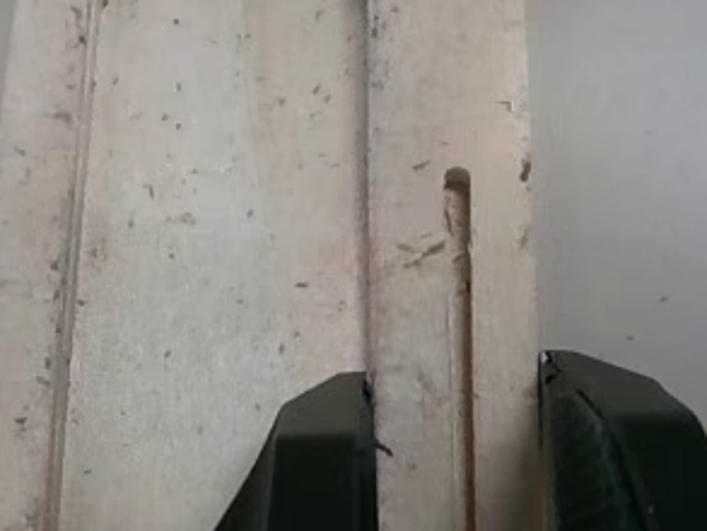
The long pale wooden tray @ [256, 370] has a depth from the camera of 10.6cm.
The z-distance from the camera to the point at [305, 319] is 10.7cm.
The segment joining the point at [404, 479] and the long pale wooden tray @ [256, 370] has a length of 2.1cm.
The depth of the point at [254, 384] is 10.5cm.
